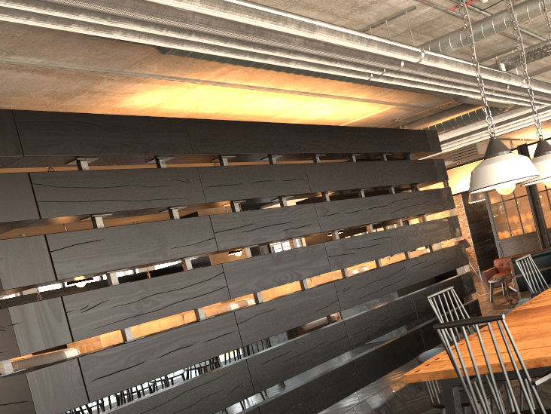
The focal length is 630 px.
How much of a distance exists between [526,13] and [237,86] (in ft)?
8.61

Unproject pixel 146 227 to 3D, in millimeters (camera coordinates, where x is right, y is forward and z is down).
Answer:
(-847, 4894, 151)

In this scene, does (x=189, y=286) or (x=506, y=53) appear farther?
(x=506, y=53)

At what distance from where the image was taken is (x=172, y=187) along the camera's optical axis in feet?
16.8

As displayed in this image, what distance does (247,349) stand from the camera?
5.27 m

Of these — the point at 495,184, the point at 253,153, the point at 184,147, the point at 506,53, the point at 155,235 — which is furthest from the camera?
the point at 506,53

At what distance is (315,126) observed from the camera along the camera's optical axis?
21.2 ft

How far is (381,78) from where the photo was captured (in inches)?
202

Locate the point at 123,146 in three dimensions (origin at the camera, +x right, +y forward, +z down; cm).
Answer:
(-99, 494, -41)

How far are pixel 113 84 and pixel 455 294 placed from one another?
3086 millimetres

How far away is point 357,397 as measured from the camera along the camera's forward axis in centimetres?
600

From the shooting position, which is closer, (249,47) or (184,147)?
(249,47)

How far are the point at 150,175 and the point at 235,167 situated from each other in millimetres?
799

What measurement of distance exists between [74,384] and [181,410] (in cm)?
75

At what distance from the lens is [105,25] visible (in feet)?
11.4

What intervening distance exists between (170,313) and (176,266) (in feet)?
22.2

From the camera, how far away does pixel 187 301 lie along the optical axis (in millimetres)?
4955

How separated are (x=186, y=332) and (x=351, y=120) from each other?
4266mm

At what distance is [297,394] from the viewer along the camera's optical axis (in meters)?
5.43

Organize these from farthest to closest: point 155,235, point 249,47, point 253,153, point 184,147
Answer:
point 253,153 > point 184,147 > point 155,235 > point 249,47

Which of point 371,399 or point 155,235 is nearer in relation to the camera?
point 155,235

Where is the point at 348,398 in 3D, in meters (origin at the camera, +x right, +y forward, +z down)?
(0.66, 5.91, 1.80)

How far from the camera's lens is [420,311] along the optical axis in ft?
22.8
